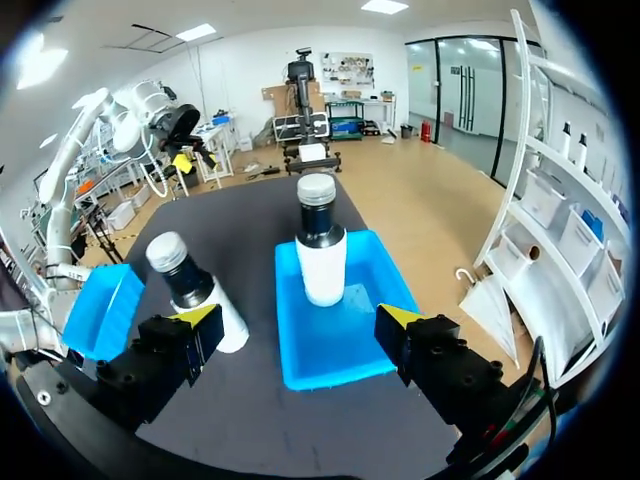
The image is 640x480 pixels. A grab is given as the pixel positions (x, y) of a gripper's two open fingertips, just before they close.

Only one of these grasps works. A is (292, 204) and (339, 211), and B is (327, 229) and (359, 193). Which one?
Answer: A

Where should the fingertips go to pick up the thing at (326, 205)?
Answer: [[280, 209], [355, 208]]

